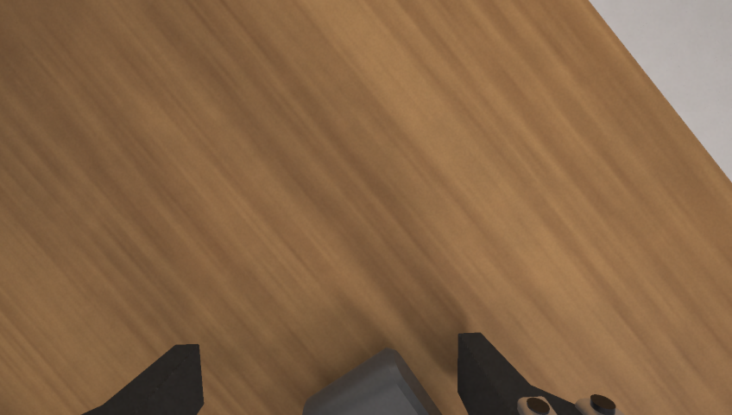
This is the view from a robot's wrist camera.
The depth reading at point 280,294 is 0.110 m.
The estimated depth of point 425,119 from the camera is 0.103 m.
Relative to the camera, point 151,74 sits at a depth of 0.106 m.
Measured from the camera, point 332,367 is 0.111 m away.
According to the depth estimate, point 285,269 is 0.109 m from the camera.
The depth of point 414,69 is 0.103 m.
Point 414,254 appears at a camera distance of 0.107 m.
